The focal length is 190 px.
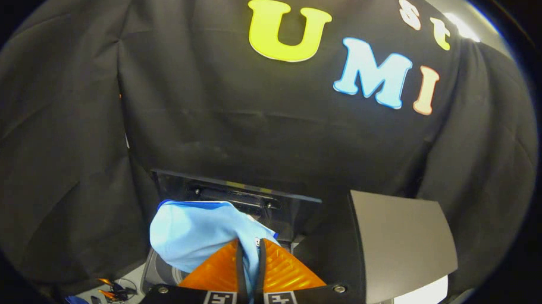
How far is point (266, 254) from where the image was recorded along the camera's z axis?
11.4 cm

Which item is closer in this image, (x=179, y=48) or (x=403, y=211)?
(x=403, y=211)

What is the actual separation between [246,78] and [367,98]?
1.791 ft

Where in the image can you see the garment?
(195, 232)

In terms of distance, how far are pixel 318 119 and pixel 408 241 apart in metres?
0.678

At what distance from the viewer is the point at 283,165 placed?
37.59 inches

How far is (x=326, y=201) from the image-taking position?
111.6cm

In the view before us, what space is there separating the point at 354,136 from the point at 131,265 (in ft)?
4.730

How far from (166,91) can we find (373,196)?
79.8 cm

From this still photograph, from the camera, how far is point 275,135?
2.864 feet

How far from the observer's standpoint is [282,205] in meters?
0.412

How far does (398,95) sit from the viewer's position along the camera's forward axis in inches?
29.74

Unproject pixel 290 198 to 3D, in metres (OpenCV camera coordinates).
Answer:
(0.042, 0.112, 0.400)

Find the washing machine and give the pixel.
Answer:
(156, 274)

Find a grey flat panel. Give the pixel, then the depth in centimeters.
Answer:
(400, 247), 29.5 centimeters

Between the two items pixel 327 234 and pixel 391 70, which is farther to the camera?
pixel 391 70

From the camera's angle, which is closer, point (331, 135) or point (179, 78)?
point (179, 78)

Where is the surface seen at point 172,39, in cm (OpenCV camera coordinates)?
(-34.2, -47.7, 52.4)

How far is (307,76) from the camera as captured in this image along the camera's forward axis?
750mm

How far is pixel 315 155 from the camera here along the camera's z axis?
93.9 cm
